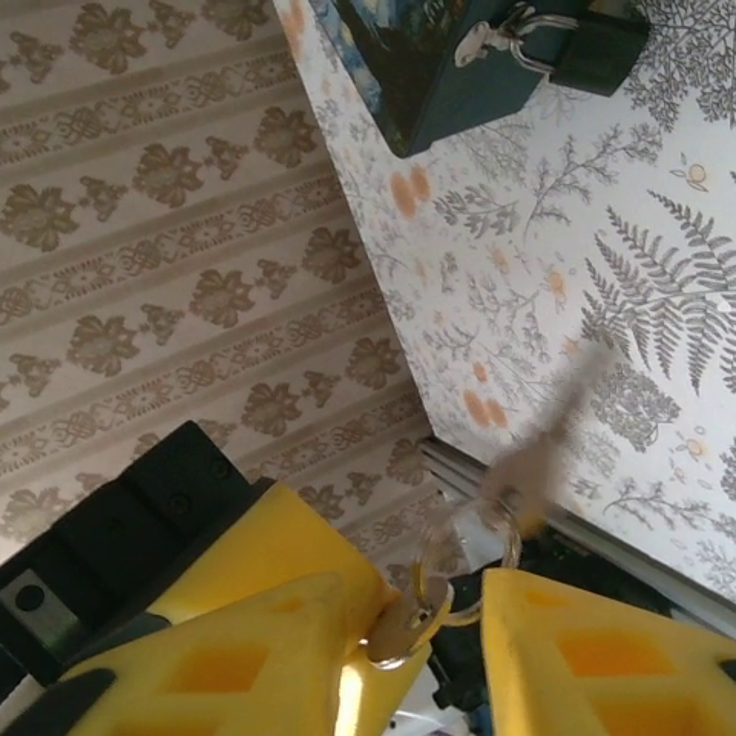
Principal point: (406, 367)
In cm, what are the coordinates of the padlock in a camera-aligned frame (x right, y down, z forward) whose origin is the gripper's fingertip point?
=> (6.8, -16.1, 13.9)
